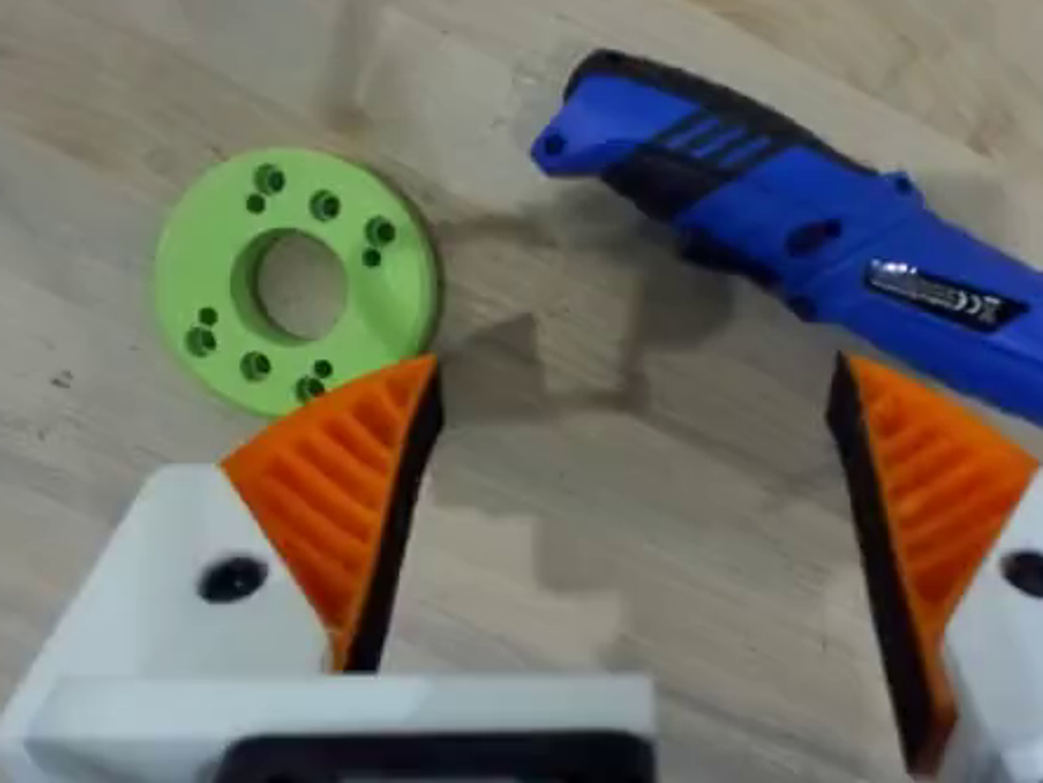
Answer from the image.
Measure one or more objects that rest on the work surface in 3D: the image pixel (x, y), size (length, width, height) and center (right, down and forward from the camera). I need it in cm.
1. green plastic ring: [207, 311]; [8.6, 7.6, 2.1]; [-7.1, -3.8, 28.5] cm

